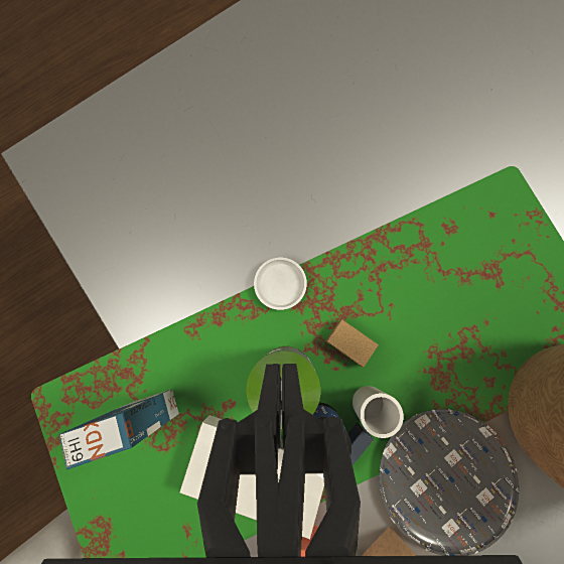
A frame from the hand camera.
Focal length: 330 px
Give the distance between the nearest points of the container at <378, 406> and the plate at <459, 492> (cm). 1.9cm.
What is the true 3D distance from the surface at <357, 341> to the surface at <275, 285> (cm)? 11.8cm.
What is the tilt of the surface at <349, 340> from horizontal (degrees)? 0°.
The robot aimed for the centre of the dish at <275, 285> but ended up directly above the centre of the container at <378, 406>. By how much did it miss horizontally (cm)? 17.5cm.
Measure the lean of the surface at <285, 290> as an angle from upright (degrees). 90°.
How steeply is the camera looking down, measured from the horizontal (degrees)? 81°.
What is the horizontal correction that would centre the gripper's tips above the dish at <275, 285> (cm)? 8.4cm.
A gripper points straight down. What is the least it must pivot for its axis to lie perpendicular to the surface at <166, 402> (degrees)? 90°.
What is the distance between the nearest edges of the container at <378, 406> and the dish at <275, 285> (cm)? 12.3cm.
